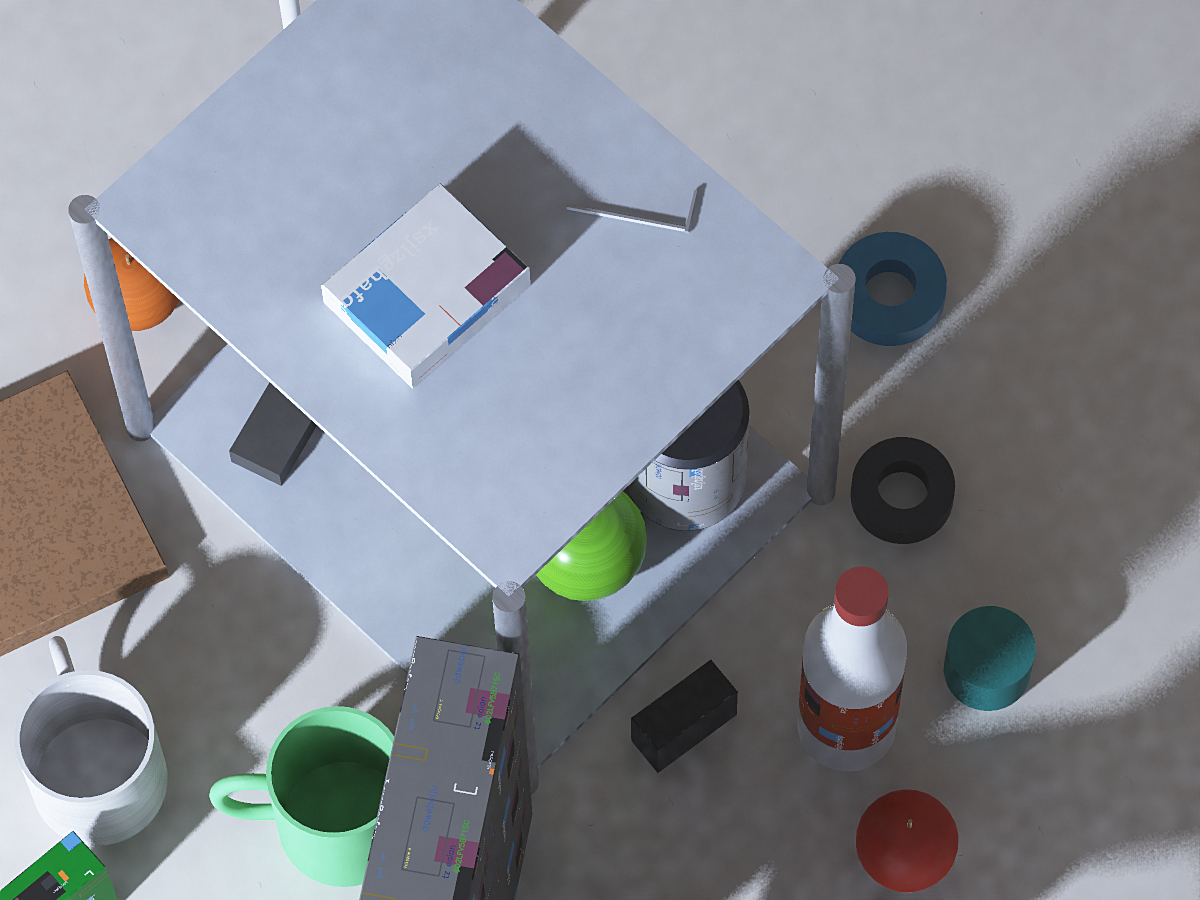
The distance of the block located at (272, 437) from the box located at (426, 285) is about 0.34 m.
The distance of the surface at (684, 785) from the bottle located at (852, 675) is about 0.18 m.
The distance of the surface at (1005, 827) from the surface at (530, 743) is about 0.30 m.
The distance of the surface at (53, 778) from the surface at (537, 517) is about 0.44 m.
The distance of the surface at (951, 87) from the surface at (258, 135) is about 0.56 m.
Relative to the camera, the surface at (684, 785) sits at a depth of 2.89 m.
